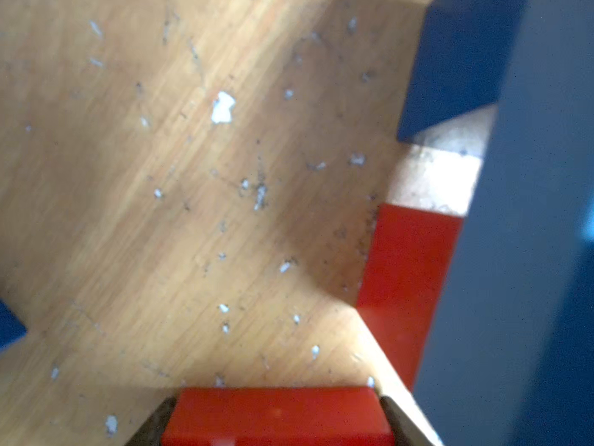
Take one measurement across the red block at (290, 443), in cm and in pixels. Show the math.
True size ≈ 6.2 cm
Endpoints: (162, 443), (393, 443)
Apparent size = 393 − 162 = 231 px
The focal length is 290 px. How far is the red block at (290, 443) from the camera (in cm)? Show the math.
Depth = focal length × true size / apparent size = 290 × 6.2 / 231 = 7.8 cm
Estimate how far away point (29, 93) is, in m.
0.08
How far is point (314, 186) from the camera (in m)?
0.08
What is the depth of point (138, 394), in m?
0.09
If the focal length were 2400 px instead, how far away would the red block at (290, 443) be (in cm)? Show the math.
Depth = focal length × true size / apparent size = 2400 × 6.2 / 231 = 64.4 cm
